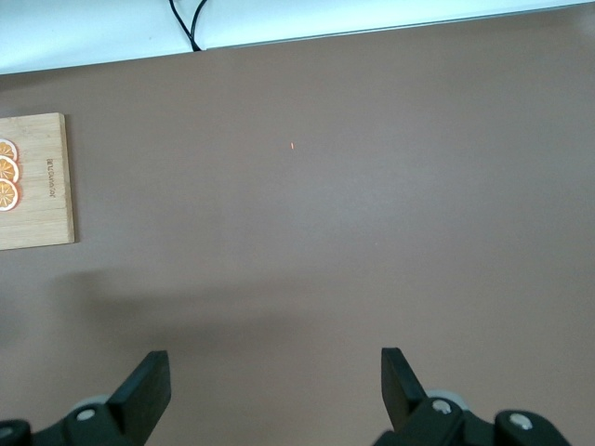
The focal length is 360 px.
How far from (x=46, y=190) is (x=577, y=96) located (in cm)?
96.1

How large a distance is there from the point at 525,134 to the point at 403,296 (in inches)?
14.18

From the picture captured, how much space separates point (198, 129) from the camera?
0.648 metres

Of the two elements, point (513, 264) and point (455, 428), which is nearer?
point (455, 428)

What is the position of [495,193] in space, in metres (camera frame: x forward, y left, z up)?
(0.629, -0.343, 0.054)

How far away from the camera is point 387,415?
0.619 meters

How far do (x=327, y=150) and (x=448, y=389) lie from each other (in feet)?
1.538

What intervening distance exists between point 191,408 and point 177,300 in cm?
19.3

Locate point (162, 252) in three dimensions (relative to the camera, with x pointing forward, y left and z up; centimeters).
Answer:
(64.5, 24.7, -5.0)

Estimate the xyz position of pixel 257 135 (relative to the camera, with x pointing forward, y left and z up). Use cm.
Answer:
(64.4, 7.7, 16.0)

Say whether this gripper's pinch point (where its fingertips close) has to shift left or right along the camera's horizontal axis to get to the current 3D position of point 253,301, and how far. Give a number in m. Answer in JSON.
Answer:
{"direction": "left", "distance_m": 0.072}

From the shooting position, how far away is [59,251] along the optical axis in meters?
0.650

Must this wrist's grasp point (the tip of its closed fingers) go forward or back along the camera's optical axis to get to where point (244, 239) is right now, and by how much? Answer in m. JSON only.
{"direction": "forward", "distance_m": 0.477}

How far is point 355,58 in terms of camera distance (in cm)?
64.2

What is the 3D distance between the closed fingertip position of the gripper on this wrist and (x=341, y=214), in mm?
487

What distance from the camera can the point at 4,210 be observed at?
641mm

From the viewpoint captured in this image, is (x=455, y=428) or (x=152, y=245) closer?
(x=455, y=428)

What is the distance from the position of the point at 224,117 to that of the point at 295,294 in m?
0.340

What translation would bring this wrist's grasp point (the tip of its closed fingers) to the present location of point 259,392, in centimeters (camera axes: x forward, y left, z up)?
(46.9, 6.0, -23.7)

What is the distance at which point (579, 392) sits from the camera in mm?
616

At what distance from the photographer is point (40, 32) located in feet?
2.088

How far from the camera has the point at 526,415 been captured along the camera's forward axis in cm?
9.5

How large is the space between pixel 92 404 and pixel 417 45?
705mm

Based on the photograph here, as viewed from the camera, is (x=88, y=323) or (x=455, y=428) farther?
(x=88, y=323)

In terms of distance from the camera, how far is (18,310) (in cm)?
65.0
